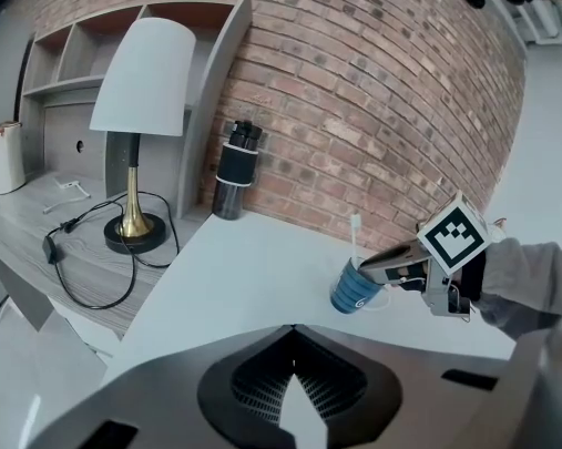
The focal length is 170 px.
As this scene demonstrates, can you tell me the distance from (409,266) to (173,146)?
611 millimetres

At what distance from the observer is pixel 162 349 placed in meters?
0.13

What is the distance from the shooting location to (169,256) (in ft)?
0.95

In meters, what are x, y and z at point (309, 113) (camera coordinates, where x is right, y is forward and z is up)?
(0.079, 0.450, 0.327)

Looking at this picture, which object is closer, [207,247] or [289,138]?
[207,247]

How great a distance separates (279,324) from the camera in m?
0.22

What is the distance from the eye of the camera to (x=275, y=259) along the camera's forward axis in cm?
36.5

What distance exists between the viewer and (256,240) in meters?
0.41

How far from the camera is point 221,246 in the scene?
34.2 cm

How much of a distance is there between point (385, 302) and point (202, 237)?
0.47 meters

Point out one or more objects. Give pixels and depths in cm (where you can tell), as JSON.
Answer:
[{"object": "blue cup", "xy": [355, 287], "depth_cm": 24.3}, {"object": "white-shaded lamp", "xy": [145, 87]}, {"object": "black bottle", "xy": [236, 171], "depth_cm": 39.3}, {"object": "brick wall", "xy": [384, 87]}]

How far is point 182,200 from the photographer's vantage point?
40.4cm

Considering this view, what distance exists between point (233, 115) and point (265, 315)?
51.4cm

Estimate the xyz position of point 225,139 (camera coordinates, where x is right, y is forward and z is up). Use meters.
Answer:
(-0.164, 0.471, 0.255)

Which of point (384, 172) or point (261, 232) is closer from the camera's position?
point (261, 232)

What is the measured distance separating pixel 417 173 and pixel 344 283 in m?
0.57

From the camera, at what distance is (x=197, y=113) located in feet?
1.09
